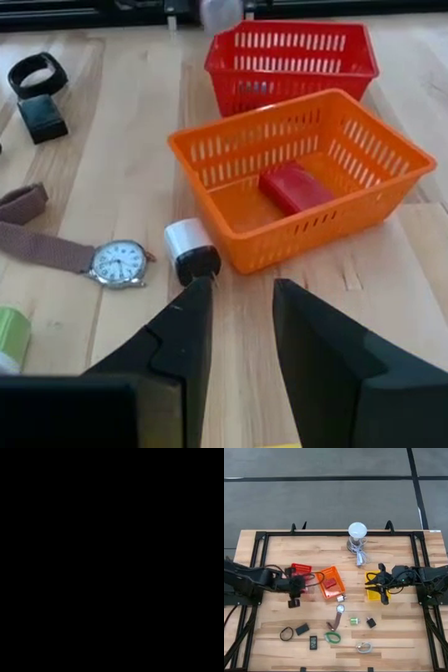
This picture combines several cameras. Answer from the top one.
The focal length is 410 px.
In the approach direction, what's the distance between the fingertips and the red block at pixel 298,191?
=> Only counting the approach direction, the red block at pixel 298,191 is forward of the fingertip plane by 20.4 cm.
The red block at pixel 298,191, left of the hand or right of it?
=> With respect to the fingers, the red block at pixel 298,191 is located on the right.
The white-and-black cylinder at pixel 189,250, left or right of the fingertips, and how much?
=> With respect to the gripper tips, the lateral displacement of the white-and-black cylinder at pixel 189,250 is 2.1 cm left.
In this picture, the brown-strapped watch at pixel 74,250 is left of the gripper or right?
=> The side of the gripper that the brown-strapped watch at pixel 74,250 is on is the left.
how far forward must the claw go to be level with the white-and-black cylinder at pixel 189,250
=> The gripper's remaining advance to be level with the white-and-black cylinder at pixel 189,250 is 14.2 cm.
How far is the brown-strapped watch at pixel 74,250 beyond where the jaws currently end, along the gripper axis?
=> Counting only the direction the gripper points, the brown-strapped watch at pixel 74,250 is ahead of the jaw tips by 17.6 cm.
